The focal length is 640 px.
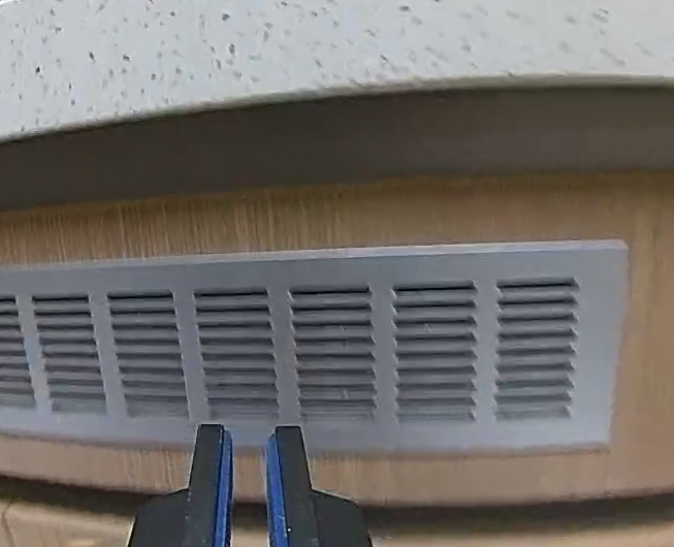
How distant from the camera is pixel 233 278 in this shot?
23.5cm

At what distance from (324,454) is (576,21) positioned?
184 millimetres

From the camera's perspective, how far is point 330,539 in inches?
3.56

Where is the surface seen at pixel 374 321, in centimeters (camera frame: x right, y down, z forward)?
(1.4, 1.7, 23.2)

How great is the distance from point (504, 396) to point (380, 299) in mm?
61

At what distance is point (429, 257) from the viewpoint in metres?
0.224

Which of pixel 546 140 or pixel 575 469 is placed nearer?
pixel 546 140

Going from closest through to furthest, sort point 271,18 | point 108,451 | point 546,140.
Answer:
point 271,18
point 546,140
point 108,451

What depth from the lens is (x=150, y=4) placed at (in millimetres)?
191

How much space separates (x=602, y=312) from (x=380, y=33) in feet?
0.413

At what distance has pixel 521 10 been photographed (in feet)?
0.584

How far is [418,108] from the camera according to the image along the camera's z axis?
8.37 inches

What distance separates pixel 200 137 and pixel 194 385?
9.8 centimetres

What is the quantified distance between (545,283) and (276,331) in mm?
101

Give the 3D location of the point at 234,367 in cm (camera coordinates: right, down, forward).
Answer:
(-3.9, 3.7, 24.4)

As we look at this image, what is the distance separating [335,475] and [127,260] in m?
0.120

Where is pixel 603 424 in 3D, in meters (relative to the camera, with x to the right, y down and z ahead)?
(0.106, 0.058, 0.230)

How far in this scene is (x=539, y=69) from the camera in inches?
7.16

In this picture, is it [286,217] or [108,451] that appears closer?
[286,217]

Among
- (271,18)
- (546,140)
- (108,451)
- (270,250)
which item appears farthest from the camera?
(108,451)

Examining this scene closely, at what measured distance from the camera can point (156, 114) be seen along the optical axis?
0.660 ft

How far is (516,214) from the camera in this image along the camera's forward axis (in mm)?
217

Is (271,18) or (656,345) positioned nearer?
(271,18)
